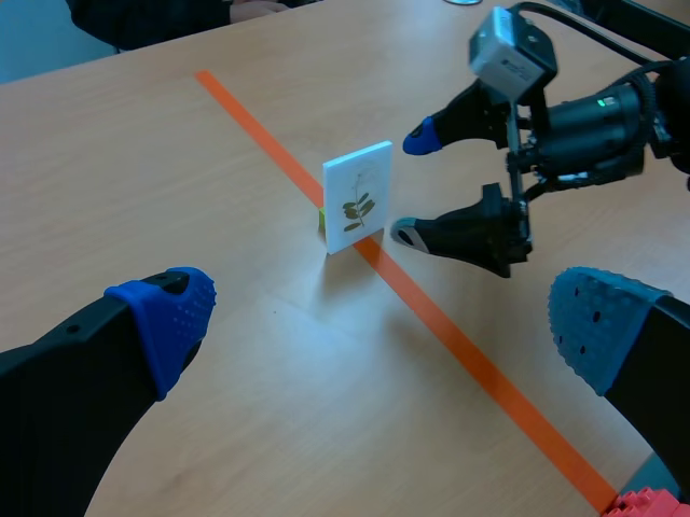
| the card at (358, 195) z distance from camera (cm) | 33 |
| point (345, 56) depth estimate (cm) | 54 |
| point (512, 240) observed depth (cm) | 25 |
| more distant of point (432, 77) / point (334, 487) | point (432, 77) |
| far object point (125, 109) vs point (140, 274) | point (125, 109) |
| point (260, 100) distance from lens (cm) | 48 |
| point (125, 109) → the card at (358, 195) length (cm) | 31 |
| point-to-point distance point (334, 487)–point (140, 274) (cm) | 23 |
